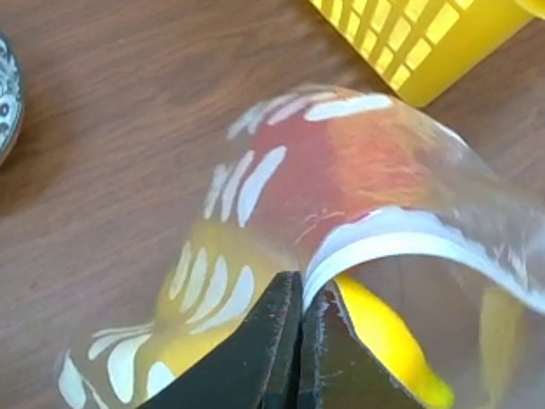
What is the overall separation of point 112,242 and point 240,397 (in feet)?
1.13

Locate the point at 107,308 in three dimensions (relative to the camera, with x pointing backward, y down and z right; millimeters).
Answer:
(-412, 60, -95)

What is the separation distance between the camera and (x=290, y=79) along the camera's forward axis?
440 mm

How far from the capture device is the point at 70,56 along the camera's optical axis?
17.30 inches

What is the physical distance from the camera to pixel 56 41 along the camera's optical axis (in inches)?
17.37

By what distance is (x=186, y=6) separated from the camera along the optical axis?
1.469ft

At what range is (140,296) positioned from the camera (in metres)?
0.41

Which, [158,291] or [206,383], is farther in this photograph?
[158,291]

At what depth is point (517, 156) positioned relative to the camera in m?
0.43

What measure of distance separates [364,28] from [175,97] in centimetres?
12.8

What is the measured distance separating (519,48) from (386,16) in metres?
0.15

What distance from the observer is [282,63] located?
44.2cm

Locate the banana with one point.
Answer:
[390, 348]

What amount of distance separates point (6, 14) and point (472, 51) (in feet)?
0.98

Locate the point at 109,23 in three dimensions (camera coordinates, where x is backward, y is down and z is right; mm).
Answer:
(-444, -116, -104)

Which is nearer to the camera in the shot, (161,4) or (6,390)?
(6,390)

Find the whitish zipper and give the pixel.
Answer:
[448, 240]

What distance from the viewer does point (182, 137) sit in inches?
17.00

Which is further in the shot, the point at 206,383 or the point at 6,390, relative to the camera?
the point at 6,390
